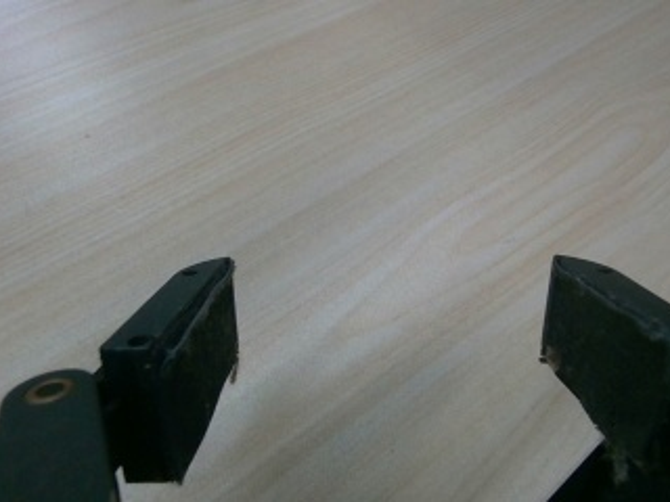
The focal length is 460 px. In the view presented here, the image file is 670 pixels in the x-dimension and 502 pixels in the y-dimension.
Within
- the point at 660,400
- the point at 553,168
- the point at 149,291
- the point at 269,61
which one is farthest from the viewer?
the point at 269,61

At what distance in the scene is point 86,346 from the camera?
0.131m

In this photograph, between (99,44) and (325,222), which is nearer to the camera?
(325,222)

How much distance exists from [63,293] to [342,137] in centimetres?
10.7

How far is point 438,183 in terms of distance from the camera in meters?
0.164

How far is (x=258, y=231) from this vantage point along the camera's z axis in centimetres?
15.2

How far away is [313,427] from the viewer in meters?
0.121

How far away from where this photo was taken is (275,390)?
0.412ft

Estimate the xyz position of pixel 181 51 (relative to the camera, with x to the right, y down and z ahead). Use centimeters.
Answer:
(-6.6, -8.6, 19.8)

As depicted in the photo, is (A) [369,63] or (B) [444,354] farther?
(A) [369,63]

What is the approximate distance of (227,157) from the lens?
0.550 feet

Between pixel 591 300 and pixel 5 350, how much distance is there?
0.148m

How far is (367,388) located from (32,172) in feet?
0.449

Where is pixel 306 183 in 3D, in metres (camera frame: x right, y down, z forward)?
(-0.010, -0.024, 0.162)

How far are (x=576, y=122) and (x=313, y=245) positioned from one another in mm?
123

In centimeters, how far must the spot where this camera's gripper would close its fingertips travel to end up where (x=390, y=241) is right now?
4.0

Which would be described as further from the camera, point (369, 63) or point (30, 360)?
point (369, 63)

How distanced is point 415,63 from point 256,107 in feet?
0.240

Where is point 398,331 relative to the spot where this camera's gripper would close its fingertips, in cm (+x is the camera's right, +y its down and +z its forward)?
(0.4, 1.6, 2.2)

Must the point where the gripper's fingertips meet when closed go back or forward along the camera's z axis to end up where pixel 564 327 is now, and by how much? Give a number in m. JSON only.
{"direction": "back", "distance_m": 0.024}

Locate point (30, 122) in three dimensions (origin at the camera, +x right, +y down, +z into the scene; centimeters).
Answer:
(-11.4, -4.8, 17.4)

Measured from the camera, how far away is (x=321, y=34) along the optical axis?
207 millimetres

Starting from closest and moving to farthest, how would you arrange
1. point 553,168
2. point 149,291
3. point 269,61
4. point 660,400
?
point 660,400, point 149,291, point 553,168, point 269,61

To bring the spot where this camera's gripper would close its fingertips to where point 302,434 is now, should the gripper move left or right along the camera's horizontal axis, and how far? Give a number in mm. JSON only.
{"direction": "left", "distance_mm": 23}

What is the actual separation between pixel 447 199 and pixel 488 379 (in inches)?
2.52

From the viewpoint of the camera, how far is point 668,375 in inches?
2.47

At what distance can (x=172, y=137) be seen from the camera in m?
0.173
